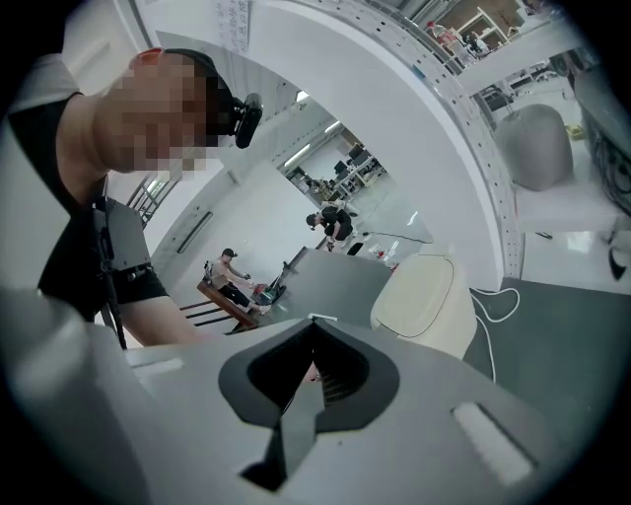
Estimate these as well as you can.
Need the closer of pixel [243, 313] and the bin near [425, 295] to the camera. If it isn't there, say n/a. The bin near [425, 295].
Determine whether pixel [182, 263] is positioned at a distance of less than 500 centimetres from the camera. Yes.
